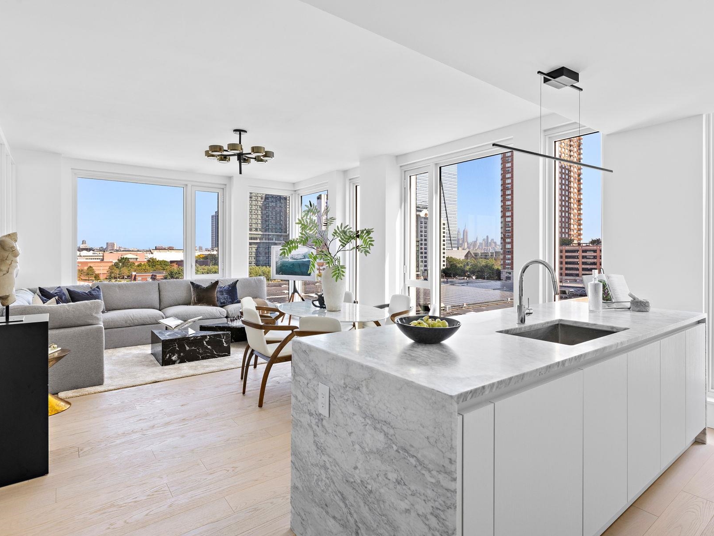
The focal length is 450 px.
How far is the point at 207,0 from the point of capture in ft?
7.74

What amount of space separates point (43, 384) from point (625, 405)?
117 inches

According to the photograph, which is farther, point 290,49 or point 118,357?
point 118,357

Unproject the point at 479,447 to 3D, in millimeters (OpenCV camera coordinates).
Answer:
(360, 526, 1296)

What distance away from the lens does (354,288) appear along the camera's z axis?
7268 millimetres

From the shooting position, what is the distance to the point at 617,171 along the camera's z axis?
353 centimetres

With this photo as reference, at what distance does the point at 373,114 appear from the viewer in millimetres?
4233

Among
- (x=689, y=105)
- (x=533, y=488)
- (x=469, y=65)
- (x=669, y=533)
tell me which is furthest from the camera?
(x=689, y=105)

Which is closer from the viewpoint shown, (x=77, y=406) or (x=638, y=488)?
(x=638, y=488)

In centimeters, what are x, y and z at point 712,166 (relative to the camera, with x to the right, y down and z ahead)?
(260, -74, 308)

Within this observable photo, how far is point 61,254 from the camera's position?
6.46 m

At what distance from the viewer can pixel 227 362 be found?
500 cm

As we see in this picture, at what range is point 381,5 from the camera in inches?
72.8

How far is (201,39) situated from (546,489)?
299 cm

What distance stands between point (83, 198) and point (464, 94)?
19.3 ft

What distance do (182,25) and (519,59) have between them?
193 centimetres

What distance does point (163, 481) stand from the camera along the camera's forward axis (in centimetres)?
253

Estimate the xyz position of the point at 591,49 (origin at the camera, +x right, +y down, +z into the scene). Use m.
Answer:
(1.20, -1.11, 2.17)

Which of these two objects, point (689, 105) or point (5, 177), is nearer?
point (689, 105)

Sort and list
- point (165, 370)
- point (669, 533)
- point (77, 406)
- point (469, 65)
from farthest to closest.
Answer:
point (165, 370) > point (77, 406) > point (469, 65) > point (669, 533)

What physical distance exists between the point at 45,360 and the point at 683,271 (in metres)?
4.23

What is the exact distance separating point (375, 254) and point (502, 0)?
14.7ft

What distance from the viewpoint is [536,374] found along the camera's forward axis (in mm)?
1515
